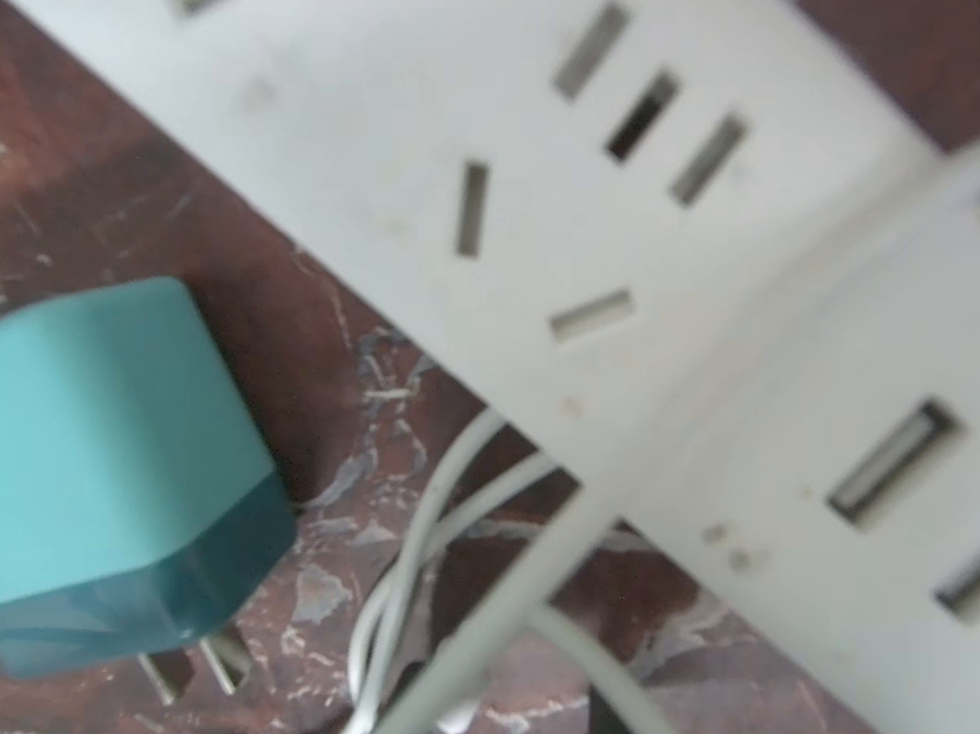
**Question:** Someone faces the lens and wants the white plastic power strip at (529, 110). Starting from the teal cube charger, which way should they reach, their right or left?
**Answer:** left

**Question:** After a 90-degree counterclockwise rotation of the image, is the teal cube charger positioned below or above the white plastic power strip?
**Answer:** below

